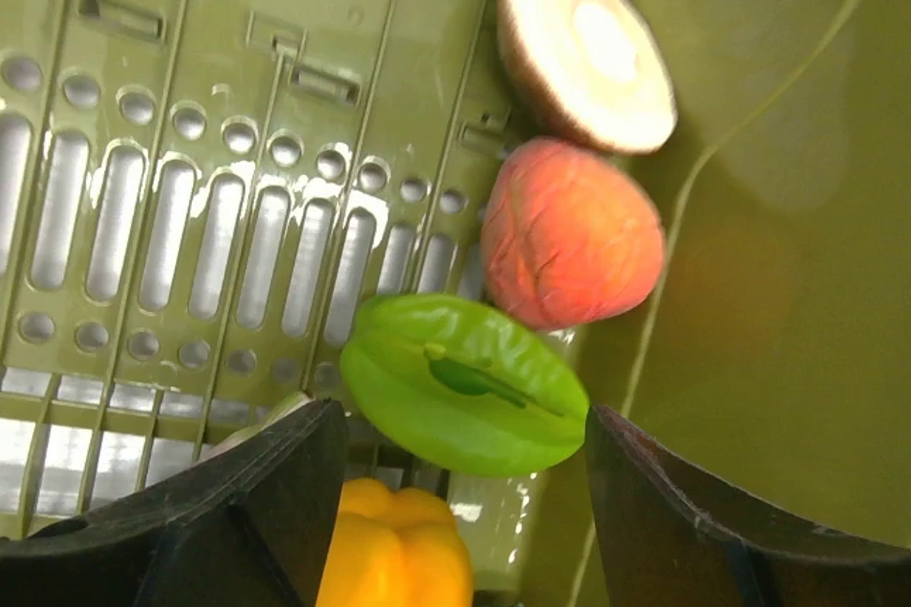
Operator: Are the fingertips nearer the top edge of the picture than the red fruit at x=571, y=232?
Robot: No
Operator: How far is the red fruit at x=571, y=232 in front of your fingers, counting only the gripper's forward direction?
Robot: About 2.8 in
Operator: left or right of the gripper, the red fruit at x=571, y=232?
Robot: Right
